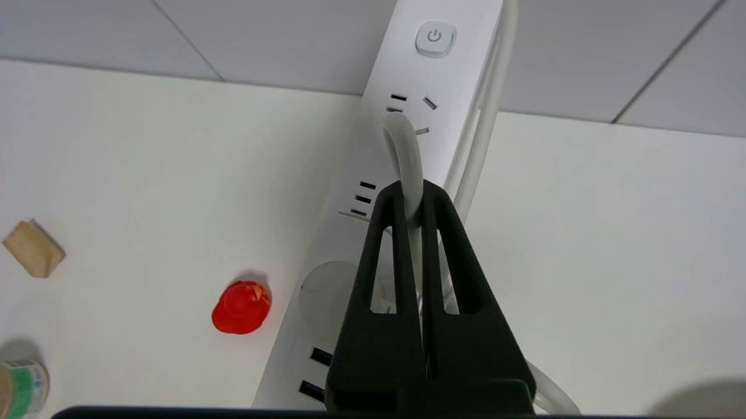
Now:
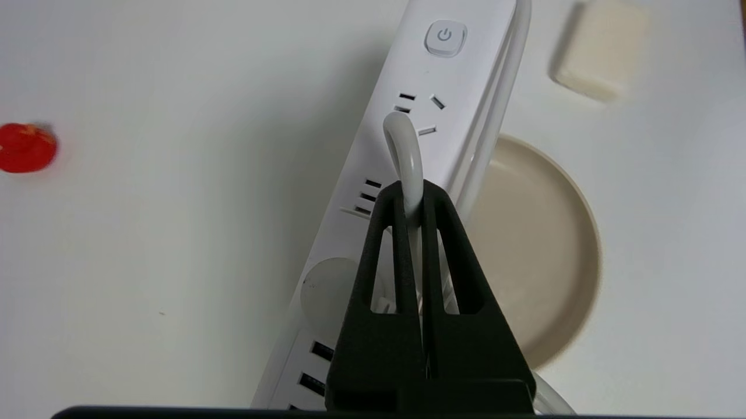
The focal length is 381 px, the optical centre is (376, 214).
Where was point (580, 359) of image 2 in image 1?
out of view
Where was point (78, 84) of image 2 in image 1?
[295, 232]
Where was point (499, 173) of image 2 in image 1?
out of view
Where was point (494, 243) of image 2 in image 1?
out of view
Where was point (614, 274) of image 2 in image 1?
out of view
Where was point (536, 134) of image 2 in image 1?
out of view
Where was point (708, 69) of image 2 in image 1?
out of view
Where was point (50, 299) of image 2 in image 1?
out of view
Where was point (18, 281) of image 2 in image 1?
out of view
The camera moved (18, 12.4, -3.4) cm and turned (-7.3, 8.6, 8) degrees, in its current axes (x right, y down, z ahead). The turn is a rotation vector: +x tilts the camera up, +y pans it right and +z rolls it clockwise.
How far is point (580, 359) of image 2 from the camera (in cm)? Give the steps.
Same point in image 1: out of view, so can't triangulate
Estimated depth ≈ 32.6 cm
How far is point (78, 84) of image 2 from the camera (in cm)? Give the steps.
Same point in image 1: (295, 232)
Lens distortion: small
Corrected for the turn = (295, 232) rotated by (7.3, -8.6, -8) degrees = (233, 199)
Parallax in x = 233 - 78 = 155 px
Pixels from centre = 233 - 376 = -143 px
Depth = (focal length · move right - pixels from centre · move ahead) / parallax = (381 · 18 - (-143) · (-3.4)) / 155 = (6858 - 486.2) / 155 = 6371.8 / 155 = 41.1 cm
